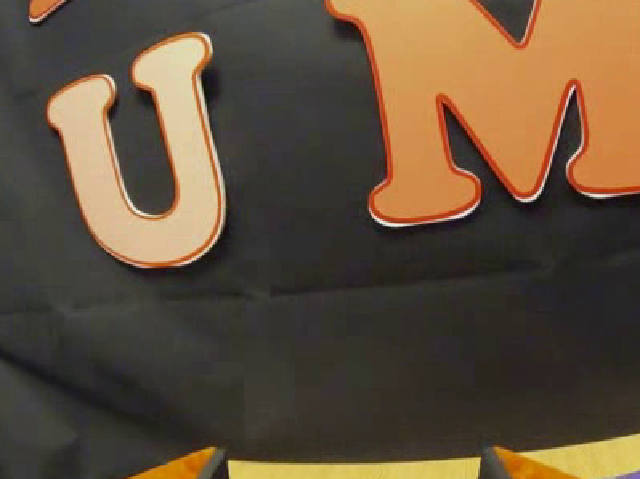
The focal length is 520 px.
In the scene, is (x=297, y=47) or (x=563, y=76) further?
(x=297, y=47)

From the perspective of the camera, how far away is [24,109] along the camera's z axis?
0.722m

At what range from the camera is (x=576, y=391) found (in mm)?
581

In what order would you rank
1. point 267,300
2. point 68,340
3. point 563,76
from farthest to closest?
point 68,340 → point 267,300 → point 563,76

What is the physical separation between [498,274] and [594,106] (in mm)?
240

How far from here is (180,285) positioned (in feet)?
2.264

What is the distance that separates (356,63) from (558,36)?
22.3 centimetres

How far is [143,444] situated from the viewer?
2.699 feet

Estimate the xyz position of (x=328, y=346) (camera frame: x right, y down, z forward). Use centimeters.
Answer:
(1.0, 15.7, 64.8)

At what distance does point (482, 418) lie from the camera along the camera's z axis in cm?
62.7

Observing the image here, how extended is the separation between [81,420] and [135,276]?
1.275 feet

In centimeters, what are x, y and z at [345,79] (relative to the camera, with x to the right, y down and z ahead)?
(2.7, -20.3, 54.5)

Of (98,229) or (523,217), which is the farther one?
(98,229)

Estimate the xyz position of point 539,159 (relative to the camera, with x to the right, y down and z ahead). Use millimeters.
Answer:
(228, -95, 493)

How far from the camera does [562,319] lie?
0.554m

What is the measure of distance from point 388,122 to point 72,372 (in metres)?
0.703

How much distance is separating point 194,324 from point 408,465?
38.4 centimetres

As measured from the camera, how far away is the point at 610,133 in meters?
0.457

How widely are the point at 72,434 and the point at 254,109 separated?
2.504ft

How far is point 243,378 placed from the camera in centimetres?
70.3

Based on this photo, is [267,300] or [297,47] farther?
[267,300]

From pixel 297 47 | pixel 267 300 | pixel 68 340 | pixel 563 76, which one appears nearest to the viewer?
pixel 563 76

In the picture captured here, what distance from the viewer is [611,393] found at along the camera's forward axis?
1.870 ft
